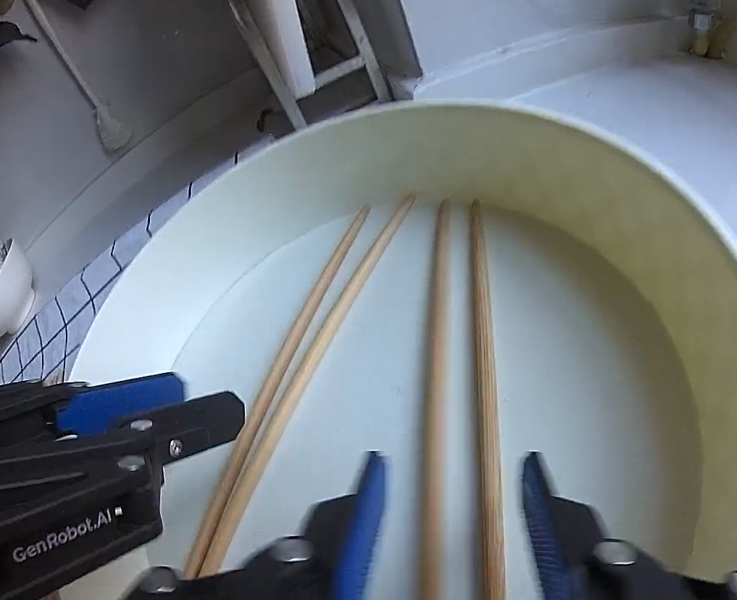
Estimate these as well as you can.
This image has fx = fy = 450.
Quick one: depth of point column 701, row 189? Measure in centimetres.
21.1

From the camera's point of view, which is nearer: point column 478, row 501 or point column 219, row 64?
point column 478, row 501

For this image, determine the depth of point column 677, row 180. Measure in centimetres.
12.2

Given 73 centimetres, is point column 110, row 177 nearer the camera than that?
Yes

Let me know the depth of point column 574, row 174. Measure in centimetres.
17.0

